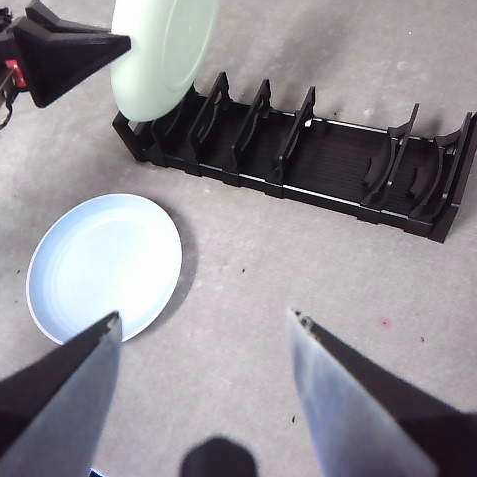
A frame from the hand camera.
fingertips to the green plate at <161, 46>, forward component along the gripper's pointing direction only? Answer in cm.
29.9
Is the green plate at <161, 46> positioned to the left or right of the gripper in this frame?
left
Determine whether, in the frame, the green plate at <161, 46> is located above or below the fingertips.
above
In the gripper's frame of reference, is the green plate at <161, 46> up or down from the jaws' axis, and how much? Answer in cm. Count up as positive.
8.3
